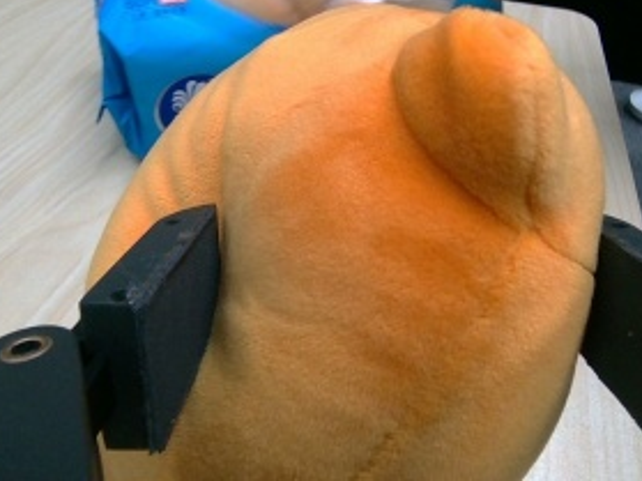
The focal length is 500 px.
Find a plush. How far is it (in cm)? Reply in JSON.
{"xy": [373, 263], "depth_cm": 7.0}
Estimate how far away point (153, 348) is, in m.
0.06
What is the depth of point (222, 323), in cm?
8.0
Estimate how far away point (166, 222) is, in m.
0.08
